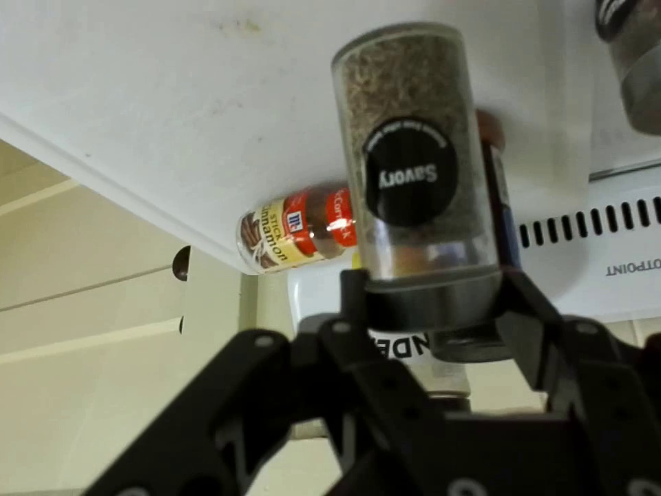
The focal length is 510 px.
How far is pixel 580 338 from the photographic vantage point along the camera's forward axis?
0.119m

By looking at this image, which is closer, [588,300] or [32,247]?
[588,300]

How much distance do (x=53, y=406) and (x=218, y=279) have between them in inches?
19.44

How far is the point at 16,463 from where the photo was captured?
89.3cm

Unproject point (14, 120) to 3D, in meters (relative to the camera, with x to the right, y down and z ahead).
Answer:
(-0.158, -0.064, 0.256)

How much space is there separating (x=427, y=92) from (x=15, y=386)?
3.550 feet

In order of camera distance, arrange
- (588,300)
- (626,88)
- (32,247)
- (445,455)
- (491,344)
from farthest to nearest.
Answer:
(32,247), (588,300), (491,344), (626,88), (445,455)

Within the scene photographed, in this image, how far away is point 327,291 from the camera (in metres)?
0.489

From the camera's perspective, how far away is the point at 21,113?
0.822 ft

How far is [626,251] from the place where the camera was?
39.1cm

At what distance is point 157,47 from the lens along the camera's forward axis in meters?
0.212

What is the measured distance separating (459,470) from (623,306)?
38.5cm

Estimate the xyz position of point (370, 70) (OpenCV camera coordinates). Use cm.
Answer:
(1.2, -5.2, 14.7)

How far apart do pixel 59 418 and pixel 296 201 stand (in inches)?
31.38

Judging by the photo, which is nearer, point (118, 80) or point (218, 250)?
point (118, 80)

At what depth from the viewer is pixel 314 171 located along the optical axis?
303 millimetres

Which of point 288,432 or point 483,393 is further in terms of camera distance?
point 483,393

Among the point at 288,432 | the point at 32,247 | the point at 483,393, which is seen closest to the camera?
the point at 288,432

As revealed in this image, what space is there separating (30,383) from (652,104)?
3.511ft

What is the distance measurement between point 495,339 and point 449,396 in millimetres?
86

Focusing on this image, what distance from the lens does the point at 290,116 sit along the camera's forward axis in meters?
0.255

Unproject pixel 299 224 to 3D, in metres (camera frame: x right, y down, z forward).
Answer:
(-0.018, -0.014, 0.301)

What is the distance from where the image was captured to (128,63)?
0.722 ft
